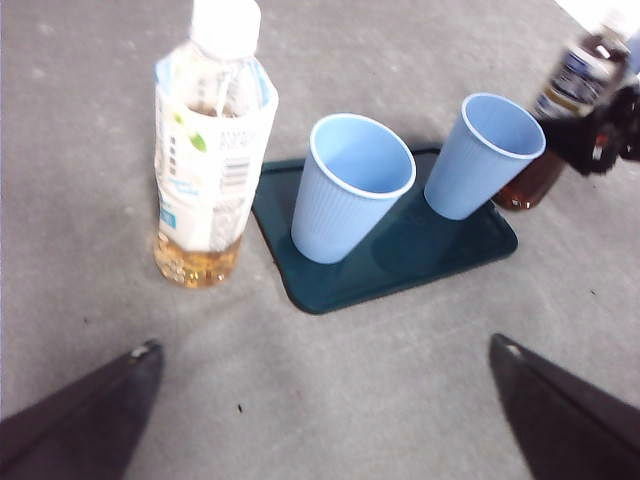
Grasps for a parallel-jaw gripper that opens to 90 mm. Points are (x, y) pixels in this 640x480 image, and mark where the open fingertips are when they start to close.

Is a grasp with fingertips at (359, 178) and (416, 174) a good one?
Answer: Yes

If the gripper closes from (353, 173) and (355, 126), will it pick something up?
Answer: Yes

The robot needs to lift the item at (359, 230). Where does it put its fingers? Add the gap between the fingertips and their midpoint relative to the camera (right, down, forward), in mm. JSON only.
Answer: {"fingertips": [[300, 147], [375, 228]], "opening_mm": 90, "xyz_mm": [7, -41, 347]}

